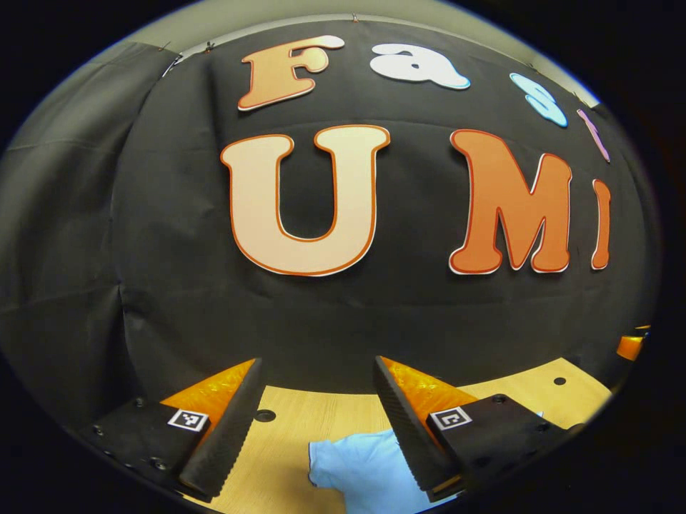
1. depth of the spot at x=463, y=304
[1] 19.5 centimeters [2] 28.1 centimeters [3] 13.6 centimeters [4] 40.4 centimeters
[4]
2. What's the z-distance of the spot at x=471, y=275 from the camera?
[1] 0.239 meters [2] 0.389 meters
[2]
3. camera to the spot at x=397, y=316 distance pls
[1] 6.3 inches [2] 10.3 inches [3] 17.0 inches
[3]
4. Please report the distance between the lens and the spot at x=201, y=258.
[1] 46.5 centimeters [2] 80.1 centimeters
[1]
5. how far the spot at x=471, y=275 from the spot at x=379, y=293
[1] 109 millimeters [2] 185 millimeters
[2]
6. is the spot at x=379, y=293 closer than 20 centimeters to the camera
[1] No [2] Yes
[1]
